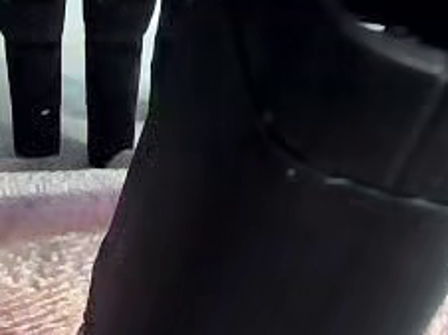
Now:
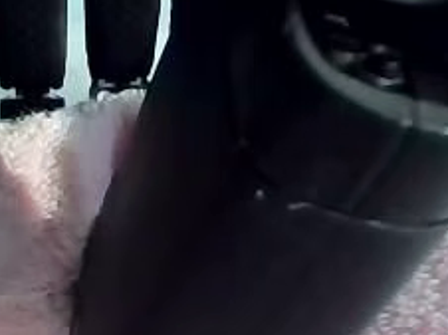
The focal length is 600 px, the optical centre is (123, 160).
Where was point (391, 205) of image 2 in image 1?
on the gripper
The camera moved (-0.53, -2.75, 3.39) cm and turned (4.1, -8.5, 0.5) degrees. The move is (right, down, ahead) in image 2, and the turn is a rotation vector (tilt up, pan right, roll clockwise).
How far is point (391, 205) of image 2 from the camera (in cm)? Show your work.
In image 1: it moves with the camera, so can't triangulate
Estimated depth ≈ 5.6 cm
